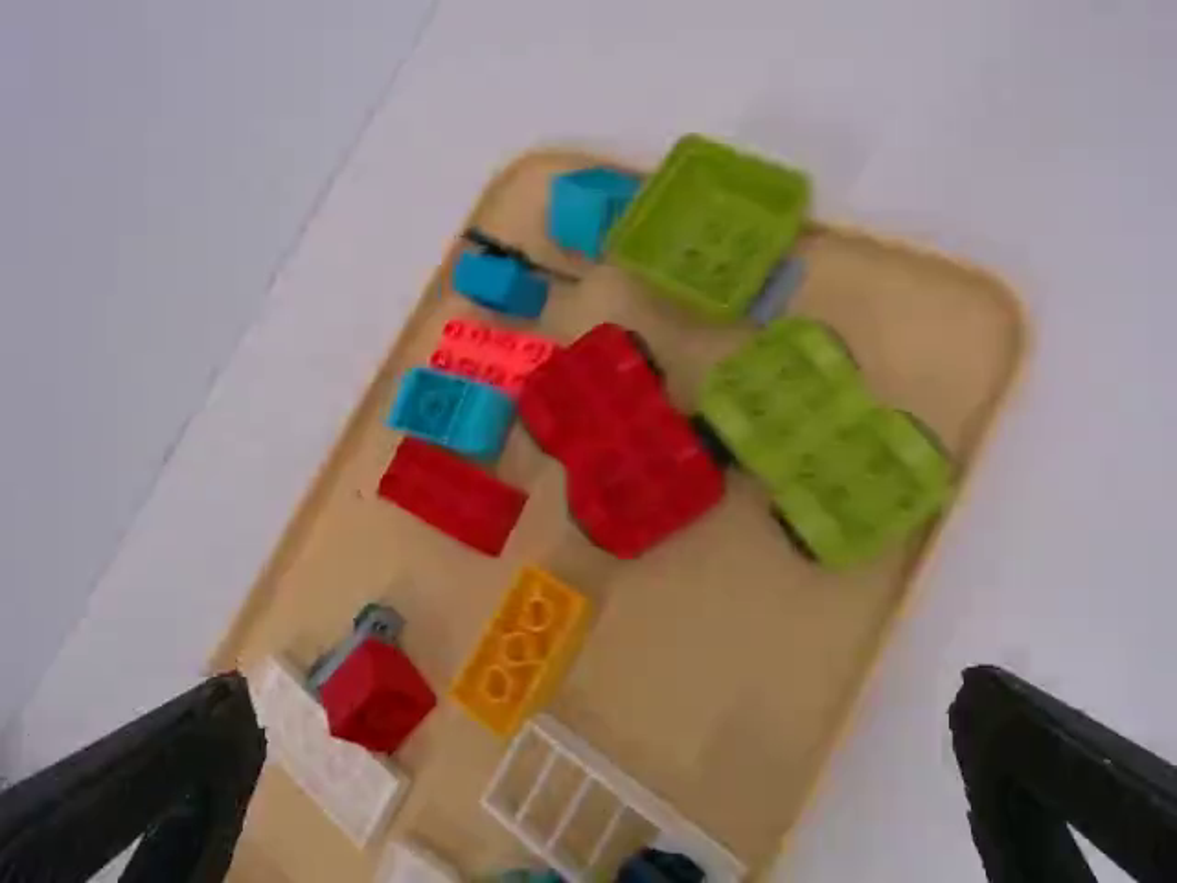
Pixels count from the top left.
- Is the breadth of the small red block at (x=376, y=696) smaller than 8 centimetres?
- yes
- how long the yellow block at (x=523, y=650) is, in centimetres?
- 6.6 centimetres
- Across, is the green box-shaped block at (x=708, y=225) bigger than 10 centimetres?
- no
